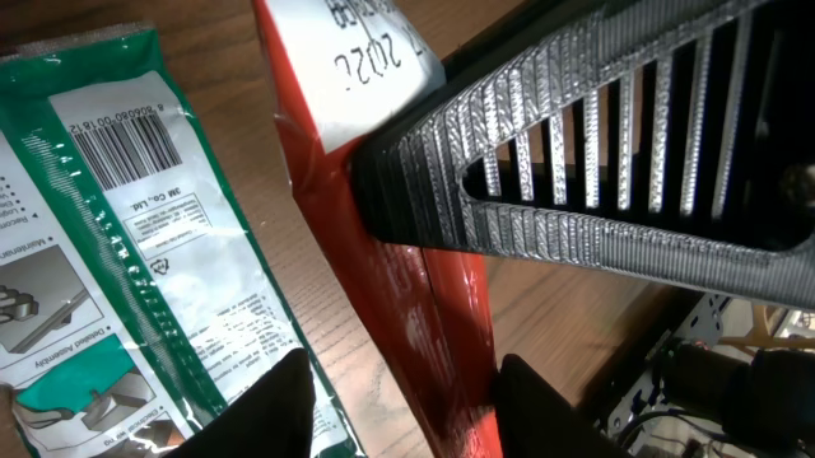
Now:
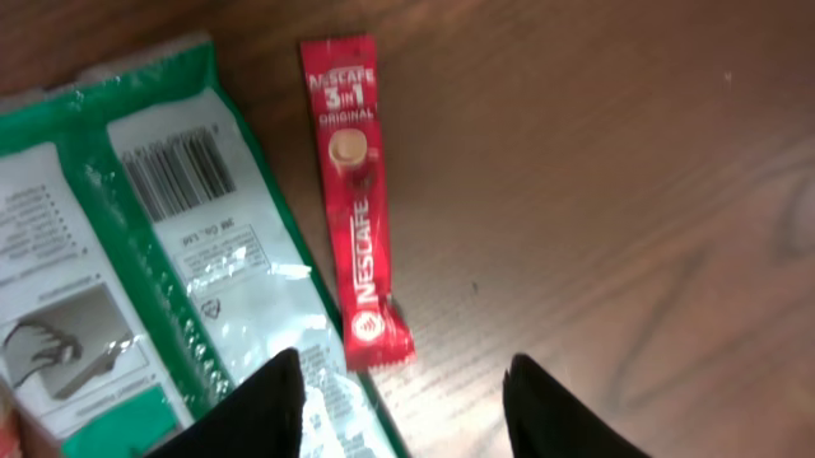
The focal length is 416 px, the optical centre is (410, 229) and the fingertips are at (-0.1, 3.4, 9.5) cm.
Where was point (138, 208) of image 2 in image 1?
[89, 177]
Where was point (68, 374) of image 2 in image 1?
[25, 329]
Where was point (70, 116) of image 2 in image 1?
[9, 86]
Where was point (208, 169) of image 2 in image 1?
[156, 144]
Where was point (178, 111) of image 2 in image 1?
[124, 90]
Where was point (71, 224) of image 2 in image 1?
[19, 190]
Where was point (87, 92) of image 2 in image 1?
[24, 65]
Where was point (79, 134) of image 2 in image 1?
[20, 104]
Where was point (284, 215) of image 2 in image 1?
[223, 186]
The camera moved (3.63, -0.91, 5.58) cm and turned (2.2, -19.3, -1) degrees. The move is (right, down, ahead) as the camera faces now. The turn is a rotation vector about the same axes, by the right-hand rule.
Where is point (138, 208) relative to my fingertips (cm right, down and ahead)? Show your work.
Match in image 1: (89, 177)
Lens distortion: small
Without the rotation = (89, 177) rotated by (-2.2, 19.3, 1) degrees = (273, 197)
Disparity in x = 273 - 138 = 135 px
Pixels from centre = 273 - 410 = -137 px
Depth = (focal length * move right - pixels from centre * move ahead) / disparity = (416 * 3.63 - (-137) * 5.58) / 135 = (1510.08 - (-764.46)) / 135 = 2274.54 / 135 = 16.8 cm
Right of the camera: about -11.2 cm
Down from the camera: about -0.9 cm
From the fingertips = (right, down, depth) - fingertips = (-11.2, -0.9, 16.8) - (-0.1, 3.4, 9.5) = (-11.1, -4.3, 7.3) cm
Between the fingers? no
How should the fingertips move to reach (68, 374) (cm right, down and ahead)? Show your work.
Match in image 1: (25, 329)
Lens distortion: small
Without the rotation = (25, 329) rotated by (-2.2, 19.3, 1) degrees = (226, 320)
Disparity in x = 226 - 68 = 158 px
Pixels from centre = 226 - 410 = -184 px
Depth = (focal length * move right - pixels from centre * move ahead) / disparity = (416 * 3.63 - (-184) * 5.58) / 158 = (1510.08 - (-1026.72)) / 158 = 2536.8 / 158 = 16.1 cm
Right of the camera: about -13.5 cm
Down from the camera: about 5.7 cm
From the fingertips = (right, down, depth) - fingertips = (-13.5, 5.7, 16.1) - (-0.1, 3.4, 9.5) = (-13.4, 2.3, 6.6) cm
Between the fingers? no
